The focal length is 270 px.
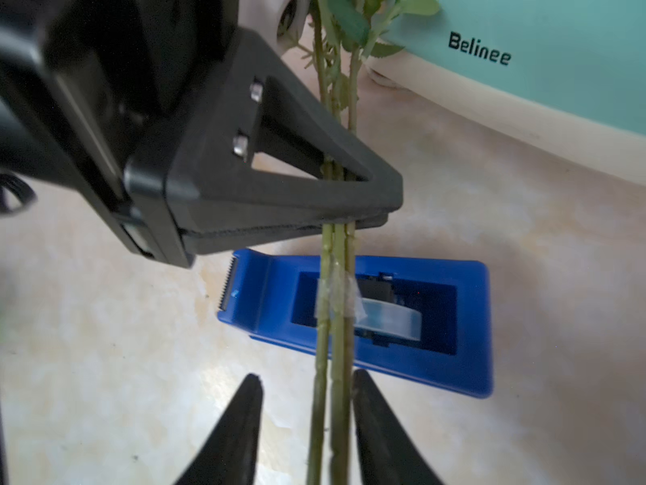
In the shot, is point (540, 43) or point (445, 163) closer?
point (540, 43)

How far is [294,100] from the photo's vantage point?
0.093m

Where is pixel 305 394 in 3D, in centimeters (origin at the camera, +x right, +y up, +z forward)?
(-1.3, -10.3, 20.1)

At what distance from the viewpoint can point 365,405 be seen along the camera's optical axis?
3.10 inches

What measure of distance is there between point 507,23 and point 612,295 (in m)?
0.171

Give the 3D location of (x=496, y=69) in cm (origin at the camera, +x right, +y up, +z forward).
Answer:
(11.7, 11.0, 18.8)

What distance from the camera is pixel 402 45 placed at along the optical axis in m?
0.227

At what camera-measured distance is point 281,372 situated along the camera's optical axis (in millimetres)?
209

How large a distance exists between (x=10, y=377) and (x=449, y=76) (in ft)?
1.587

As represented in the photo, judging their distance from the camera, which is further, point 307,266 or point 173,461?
point 173,461

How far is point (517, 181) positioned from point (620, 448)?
160mm

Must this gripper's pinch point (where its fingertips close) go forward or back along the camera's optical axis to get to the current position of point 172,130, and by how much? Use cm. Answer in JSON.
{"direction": "back", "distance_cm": 2.8}

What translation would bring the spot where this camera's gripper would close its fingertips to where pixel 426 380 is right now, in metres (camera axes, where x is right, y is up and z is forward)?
(0.054, -0.013, 0.037)

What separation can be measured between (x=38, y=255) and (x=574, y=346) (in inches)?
20.20

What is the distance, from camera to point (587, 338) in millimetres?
180

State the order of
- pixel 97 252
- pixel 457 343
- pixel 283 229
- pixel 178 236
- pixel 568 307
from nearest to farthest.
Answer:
pixel 178 236 → pixel 283 229 → pixel 457 343 → pixel 568 307 → pixel 97 252

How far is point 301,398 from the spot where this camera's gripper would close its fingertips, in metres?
0.120

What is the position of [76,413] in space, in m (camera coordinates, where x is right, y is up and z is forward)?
(-0.219, -0.142, 0.232)

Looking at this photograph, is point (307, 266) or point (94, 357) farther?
point (94, 357)

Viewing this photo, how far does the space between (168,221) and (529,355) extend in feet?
0.715

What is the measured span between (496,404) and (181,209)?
0.683 feet

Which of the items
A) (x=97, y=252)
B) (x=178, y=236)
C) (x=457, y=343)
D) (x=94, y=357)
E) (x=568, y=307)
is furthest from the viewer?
(x=97, y=252)

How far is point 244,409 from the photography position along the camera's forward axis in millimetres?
76

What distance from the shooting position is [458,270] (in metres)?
0.146

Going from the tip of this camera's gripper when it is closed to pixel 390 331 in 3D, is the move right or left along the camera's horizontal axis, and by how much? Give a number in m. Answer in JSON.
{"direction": "right", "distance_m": 0.037}

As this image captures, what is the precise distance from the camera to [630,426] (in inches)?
6.49

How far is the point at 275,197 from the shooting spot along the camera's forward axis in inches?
3.16
